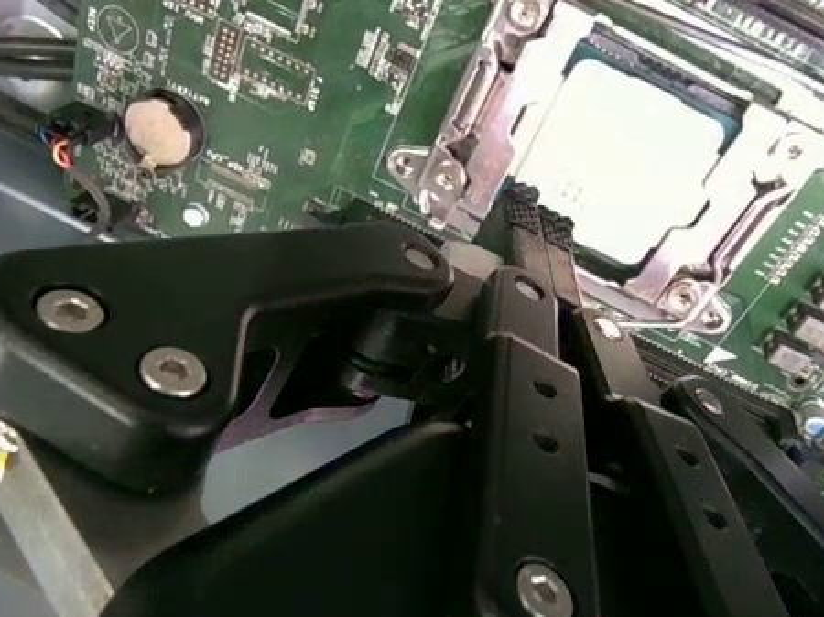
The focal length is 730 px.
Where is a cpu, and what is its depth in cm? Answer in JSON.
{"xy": [623, 158], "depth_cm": 17.3}
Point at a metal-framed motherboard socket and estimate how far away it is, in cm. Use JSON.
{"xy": [486, 75], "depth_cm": 17.2}
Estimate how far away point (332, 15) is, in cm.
17.8
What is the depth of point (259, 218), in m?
0.21
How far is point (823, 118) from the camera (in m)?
0.17
